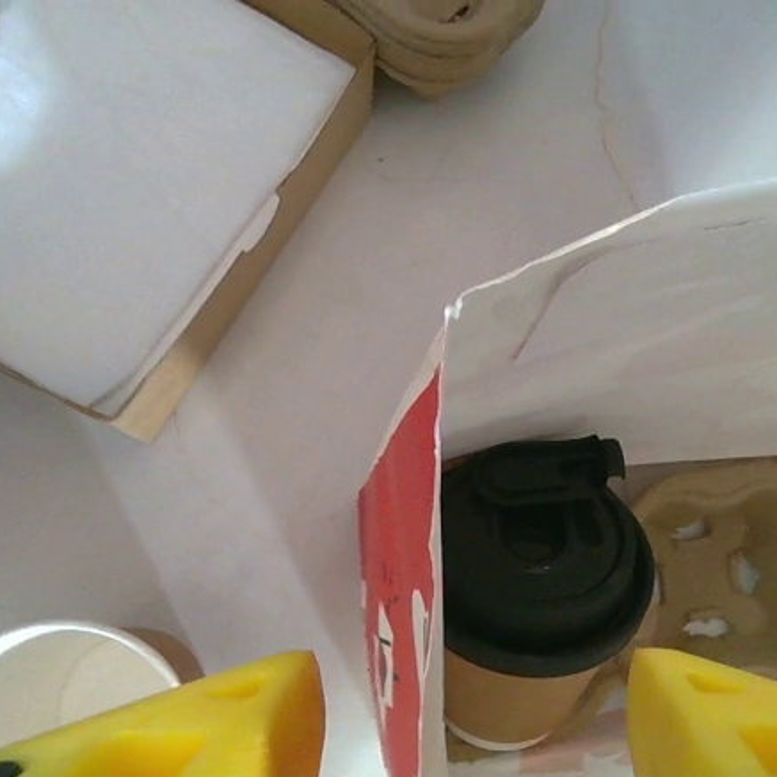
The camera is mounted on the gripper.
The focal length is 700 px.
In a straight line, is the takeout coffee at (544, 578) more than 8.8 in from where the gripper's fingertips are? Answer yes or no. no
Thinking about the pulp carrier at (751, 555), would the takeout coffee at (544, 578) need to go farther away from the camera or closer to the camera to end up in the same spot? farther
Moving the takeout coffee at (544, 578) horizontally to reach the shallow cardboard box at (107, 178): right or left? left
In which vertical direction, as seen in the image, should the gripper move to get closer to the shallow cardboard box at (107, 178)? up
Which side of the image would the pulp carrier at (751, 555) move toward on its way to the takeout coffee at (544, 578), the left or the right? left
